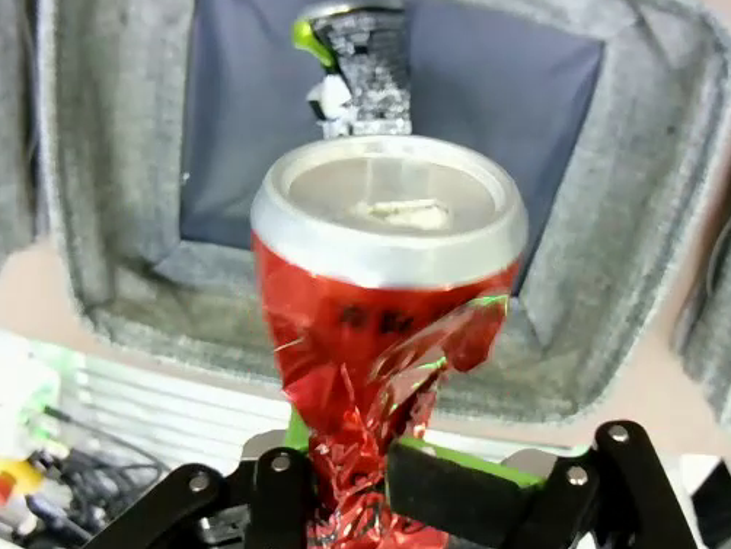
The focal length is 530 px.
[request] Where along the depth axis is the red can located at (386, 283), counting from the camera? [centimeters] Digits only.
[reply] 10.8
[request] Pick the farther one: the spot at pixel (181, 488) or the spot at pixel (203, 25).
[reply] spot at pixel (203, 25)
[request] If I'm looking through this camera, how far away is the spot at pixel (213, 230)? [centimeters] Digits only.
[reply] 29.9
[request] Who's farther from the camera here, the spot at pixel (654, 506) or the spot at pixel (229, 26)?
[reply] spot at pixel (229, 26)
